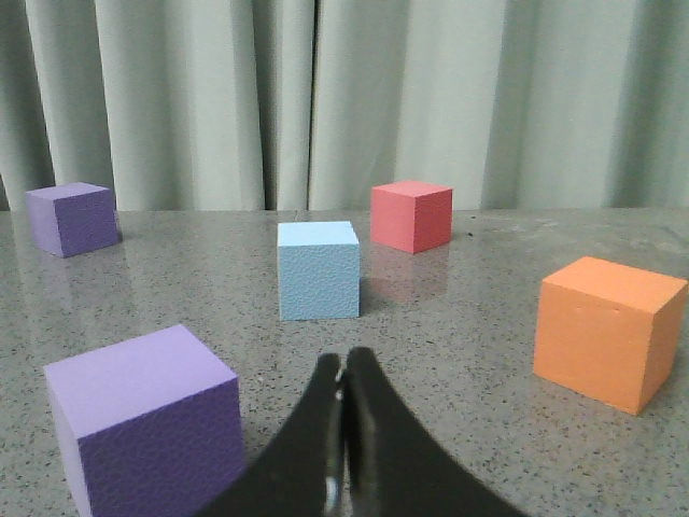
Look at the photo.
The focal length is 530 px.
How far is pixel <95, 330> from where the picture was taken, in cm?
38.6
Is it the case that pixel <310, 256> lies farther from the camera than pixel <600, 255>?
No
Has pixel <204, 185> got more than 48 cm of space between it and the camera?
Yes
